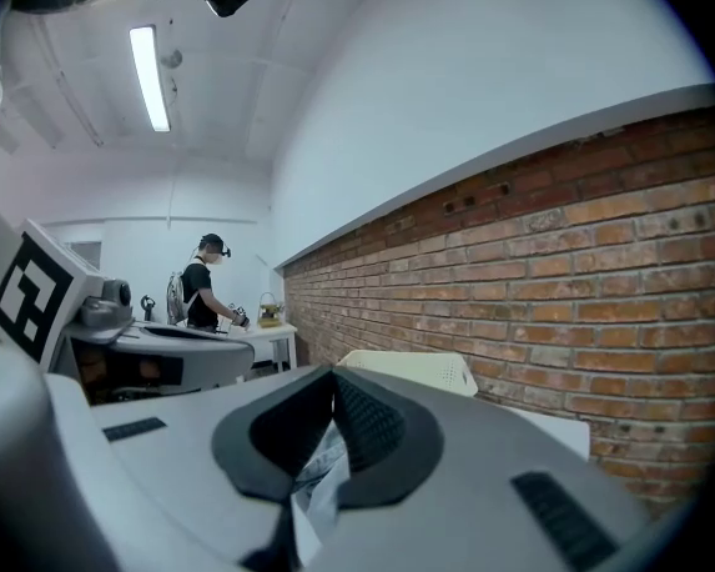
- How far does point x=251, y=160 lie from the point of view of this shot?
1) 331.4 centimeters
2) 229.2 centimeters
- 2
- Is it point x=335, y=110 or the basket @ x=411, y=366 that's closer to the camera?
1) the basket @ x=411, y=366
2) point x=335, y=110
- 1
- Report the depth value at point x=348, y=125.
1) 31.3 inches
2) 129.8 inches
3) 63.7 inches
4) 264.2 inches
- 1
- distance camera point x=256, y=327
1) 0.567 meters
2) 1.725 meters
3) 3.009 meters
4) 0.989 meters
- 2
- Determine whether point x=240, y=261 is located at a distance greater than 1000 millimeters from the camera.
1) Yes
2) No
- 1
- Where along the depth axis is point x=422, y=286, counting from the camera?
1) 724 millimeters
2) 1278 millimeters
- 1
